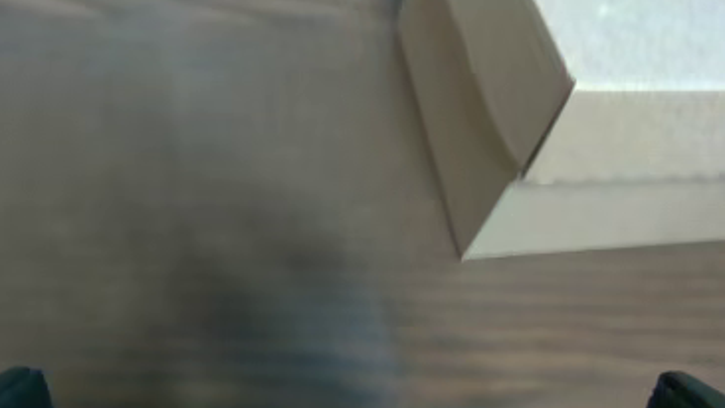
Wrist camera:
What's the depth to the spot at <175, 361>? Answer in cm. Somewhere near 21.4 cm.
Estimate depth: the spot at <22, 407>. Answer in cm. The spot at <22, 407> sits about 8.8 cm away.
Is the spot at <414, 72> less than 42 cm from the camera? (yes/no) Yes
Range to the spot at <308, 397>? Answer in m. 0.216 m from the camera.
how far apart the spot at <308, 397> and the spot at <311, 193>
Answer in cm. Around 8.1 cm.
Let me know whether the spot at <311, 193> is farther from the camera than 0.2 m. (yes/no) Yes
